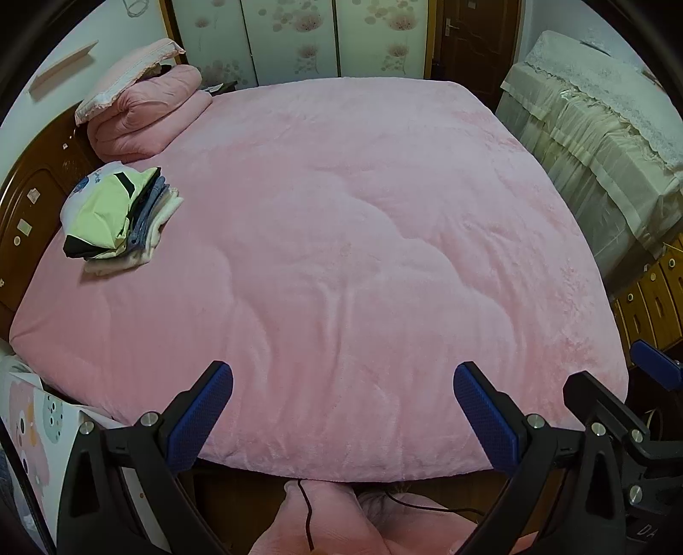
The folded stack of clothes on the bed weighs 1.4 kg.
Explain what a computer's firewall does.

A firewall monitors network traffic and blocks connections that its rules don't allow.

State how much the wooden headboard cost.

I can't tell the headboard's price from a photo.

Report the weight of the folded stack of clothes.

1.4 kg

Tell me how far into the scene the surface at (307, 244) sits, measured from the camera.

About 52.6 cm

I'd like to know how much farther the surface at (448, 245) is than the surface at (435, 459) from where the camera is.

About 17.4 cm

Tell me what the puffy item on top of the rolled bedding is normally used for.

A pillow is normally used to rest your head on while lying down.

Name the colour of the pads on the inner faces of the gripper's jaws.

Dark blue.

